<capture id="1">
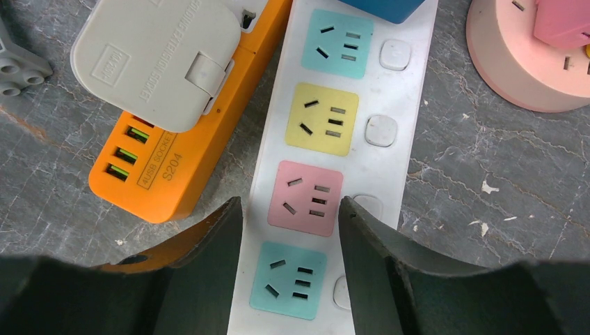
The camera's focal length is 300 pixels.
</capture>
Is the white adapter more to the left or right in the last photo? left
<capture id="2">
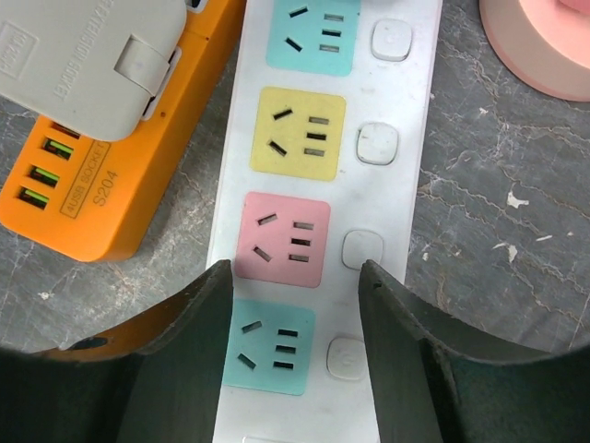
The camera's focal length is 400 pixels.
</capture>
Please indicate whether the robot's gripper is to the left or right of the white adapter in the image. right
